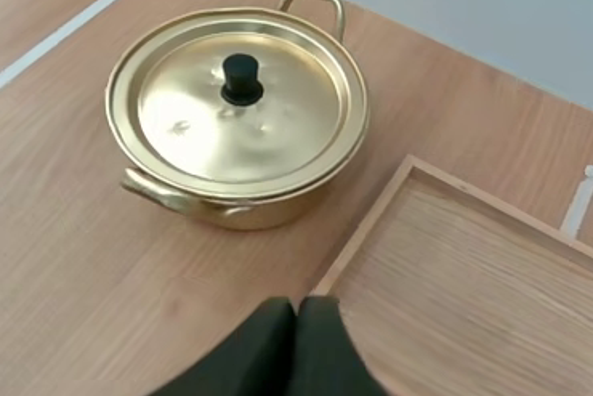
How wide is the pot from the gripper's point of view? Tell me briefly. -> That'd be about 6.4 inches.
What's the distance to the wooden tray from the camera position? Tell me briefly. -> That's 16.4 inches.
